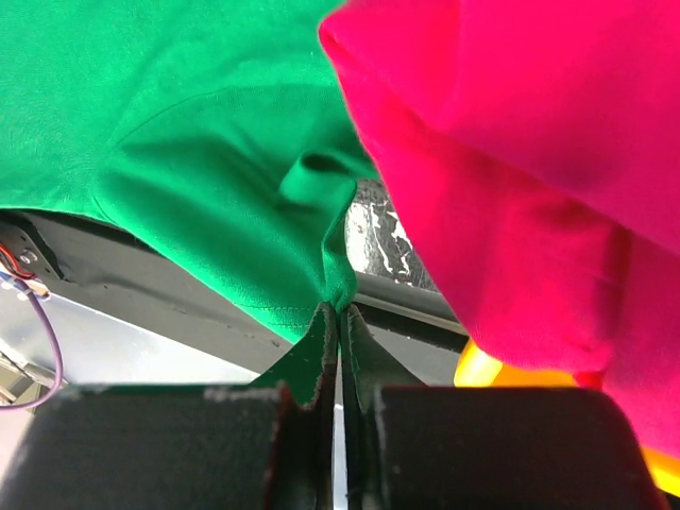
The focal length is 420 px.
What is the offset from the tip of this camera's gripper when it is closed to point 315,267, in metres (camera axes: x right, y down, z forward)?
(-0.011, -0.016, 0.034)

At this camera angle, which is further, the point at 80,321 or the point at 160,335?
the point at 80,321

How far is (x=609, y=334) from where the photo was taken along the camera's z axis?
0.087 m

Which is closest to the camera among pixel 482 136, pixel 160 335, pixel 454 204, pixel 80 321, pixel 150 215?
pixel 482 136

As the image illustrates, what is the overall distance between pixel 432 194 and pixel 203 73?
13.6cm

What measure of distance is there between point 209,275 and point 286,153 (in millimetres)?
67

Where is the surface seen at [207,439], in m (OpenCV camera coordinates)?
(-0.010, 0.014, 0.032)

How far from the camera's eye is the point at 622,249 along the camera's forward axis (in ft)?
0.246

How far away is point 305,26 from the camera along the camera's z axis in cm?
14.6

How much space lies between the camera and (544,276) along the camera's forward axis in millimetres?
87

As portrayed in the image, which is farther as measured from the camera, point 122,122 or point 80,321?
point 80,321

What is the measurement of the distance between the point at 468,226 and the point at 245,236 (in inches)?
4.99

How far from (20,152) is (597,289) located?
30.7 centimetres

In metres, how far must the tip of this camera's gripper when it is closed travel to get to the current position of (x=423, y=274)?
0.075

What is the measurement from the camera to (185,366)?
43.1 cm

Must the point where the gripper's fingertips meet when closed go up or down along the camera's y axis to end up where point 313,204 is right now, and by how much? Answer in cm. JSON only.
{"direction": "up", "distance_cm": 4.4}

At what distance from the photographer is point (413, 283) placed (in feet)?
0.713

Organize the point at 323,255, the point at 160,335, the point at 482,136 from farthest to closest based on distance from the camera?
the point at 160,335 > the point at 323,255 > the point at 482,136

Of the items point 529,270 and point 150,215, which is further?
point 150,215

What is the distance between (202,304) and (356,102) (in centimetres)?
27.3

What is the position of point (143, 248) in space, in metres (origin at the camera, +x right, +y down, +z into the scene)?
(-0.146, -0.008, 0.302)

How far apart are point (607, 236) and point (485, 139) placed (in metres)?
0.032

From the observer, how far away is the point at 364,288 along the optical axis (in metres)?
0.236

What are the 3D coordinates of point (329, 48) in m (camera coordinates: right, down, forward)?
(-0.003, -0.040, 0.079)

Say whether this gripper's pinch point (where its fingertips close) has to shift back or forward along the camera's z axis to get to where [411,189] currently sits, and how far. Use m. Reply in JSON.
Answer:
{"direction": "back", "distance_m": 0.060}

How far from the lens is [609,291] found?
8.1 centimetres

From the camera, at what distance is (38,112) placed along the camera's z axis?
0.228 m
